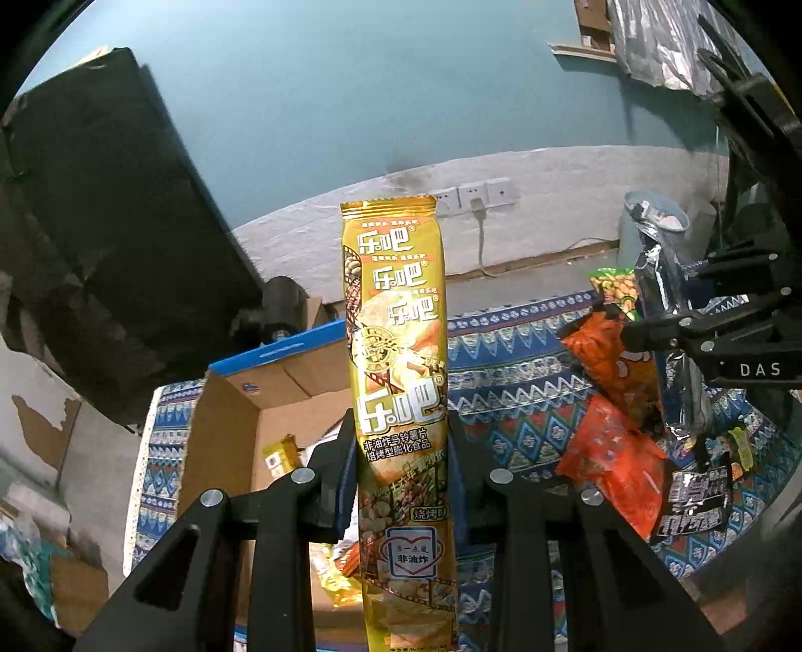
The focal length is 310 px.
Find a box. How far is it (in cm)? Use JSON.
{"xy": [261, 401], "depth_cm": 40.3}
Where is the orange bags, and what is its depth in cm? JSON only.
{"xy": [612, 452], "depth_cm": 22.8}
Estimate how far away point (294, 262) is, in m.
0.922
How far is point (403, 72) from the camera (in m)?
0.534
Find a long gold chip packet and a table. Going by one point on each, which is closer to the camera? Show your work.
Long gold chip packet: pixel (396, 321), depth ≈ 10.9 cm
Table: pixel (507, 371), depth ≈ 35.1 cm
Depths: 10.9 < 35.1
Closer: long gold chip packet
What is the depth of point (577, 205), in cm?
81.7
